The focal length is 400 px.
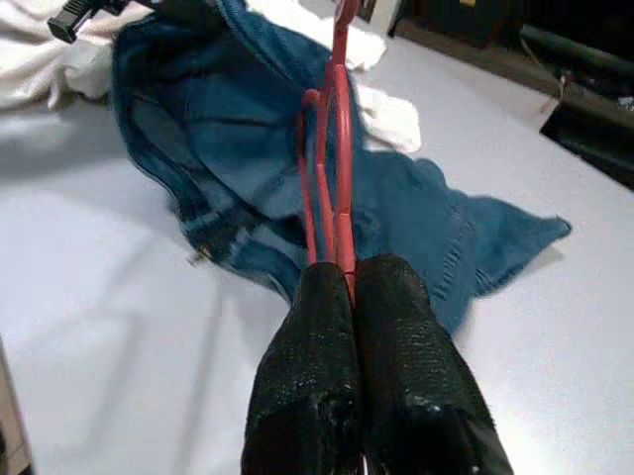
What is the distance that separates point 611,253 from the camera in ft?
1.442

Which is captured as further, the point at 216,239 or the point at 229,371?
the point at 216,239

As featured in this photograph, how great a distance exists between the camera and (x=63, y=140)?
347mm

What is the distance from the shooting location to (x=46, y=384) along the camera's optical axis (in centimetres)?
21.5

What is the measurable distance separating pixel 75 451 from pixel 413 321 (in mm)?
212

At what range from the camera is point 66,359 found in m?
0.226

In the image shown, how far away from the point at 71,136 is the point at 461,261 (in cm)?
35.3

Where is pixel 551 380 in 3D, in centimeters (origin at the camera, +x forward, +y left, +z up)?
(29.8, -17.4, -10.9)

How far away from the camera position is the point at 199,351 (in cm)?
24.3

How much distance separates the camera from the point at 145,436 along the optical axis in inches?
8.23

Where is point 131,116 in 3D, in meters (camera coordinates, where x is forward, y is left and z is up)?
(0.307, 0.146, 0.093)

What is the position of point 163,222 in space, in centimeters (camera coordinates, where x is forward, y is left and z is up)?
(30.0, 11.8, 1.0)

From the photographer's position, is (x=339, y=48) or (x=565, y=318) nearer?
(x=339, y=48)

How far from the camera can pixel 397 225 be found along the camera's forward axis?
0.314 m

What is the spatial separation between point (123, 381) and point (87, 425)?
2.6 centimetres

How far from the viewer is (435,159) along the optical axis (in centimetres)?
48.9

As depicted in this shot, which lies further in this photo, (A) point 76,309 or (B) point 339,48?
(A) point 76,309

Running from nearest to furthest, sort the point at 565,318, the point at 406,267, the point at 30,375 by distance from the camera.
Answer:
the point at 406,267, the point at 30,375, the point at 565,318

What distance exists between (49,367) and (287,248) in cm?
16.0

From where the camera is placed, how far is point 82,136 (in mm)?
356

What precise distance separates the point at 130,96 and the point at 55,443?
0.236 meters

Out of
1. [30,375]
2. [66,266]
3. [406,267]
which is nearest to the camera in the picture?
[406,267]

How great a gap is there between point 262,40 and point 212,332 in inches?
6.96
